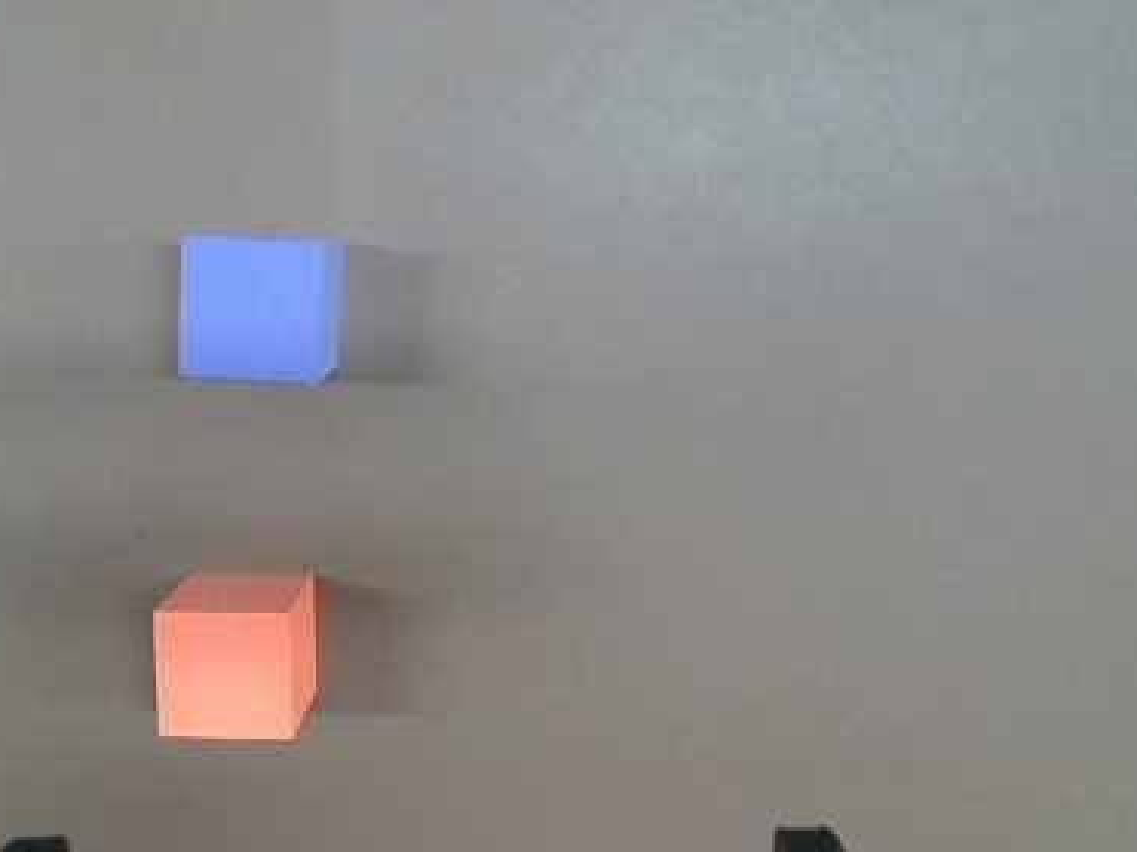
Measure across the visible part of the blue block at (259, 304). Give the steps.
Physical size ≈ 5.8 cm
Opposite edges: (257, 378), (262, 240)
Apparent size = √((262 - 257)² + (378 - 240)²) = 138 px
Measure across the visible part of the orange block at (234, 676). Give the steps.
Physical size ≈ 7.6 cm
Opposite edges: (234, 574), (234, 737)
Apparent size = 737 - 574 = 163 px
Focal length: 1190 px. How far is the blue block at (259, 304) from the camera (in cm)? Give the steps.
Distance from the camera = focal length · physical size / apparent size = 1190 · 5.8 / 138 = 50.0 cm
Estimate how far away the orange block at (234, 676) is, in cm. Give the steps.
Distance from the camera = focal length · physical size / apparent size = 1190 · 7.6 / 163 = 55.5 cm
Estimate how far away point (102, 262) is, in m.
0.56
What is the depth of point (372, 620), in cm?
58.8
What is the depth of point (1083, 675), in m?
0.58
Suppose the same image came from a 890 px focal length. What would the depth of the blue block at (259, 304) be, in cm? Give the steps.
Distance from the camera = focal length · physical size / apparent size = 890 · 5.8 / 138 = 37.4 cm
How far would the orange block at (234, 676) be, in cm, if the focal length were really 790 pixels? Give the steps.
Distance from the camera = focal length · physical size / apparent size = 790 · 7.6 / 163 = 36.8 cm
